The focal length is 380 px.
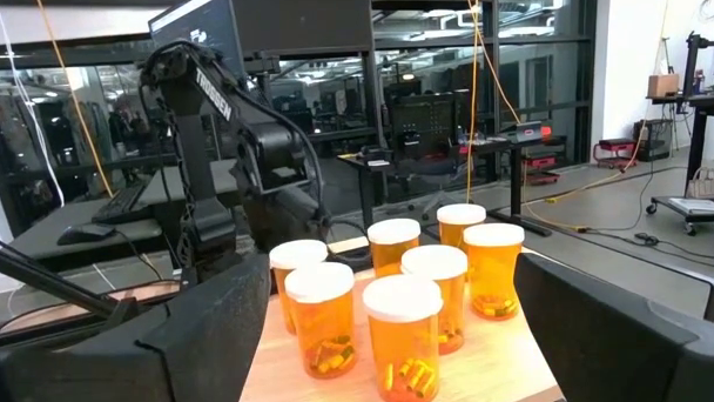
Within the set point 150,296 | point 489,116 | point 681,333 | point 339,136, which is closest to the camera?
point 681,333

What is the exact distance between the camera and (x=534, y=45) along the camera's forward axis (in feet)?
13.992

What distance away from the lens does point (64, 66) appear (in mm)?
2996

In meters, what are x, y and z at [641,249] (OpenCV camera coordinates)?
(1.986, 0.340, 2.611)

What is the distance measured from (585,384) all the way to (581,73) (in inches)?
214.43

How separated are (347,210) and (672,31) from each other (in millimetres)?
4148

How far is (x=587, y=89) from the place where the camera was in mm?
4630

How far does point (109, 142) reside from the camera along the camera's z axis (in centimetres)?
325.9

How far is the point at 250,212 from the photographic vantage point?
538 millimetres

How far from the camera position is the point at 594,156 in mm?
4839

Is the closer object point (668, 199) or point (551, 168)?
point (668, 199)

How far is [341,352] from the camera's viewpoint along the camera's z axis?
9.89 inches

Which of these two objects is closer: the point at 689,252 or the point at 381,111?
the point at 689,252

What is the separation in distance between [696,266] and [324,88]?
3.068m

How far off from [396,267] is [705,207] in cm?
374.5

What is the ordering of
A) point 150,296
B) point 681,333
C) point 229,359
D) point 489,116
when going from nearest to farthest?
point 681,333
point 229,359
point 150,296
point 489,116

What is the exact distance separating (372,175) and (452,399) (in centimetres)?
278.7

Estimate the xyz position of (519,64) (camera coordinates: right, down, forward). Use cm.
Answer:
(183.7, -154.5, 428.1)

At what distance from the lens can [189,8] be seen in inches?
41.56

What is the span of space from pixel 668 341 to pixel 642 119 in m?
5.745

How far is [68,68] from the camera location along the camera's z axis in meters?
3.057

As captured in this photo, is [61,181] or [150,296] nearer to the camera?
[150,296]

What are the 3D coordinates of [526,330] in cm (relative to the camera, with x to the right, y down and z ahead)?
(12.8, 9.8, 28.4)
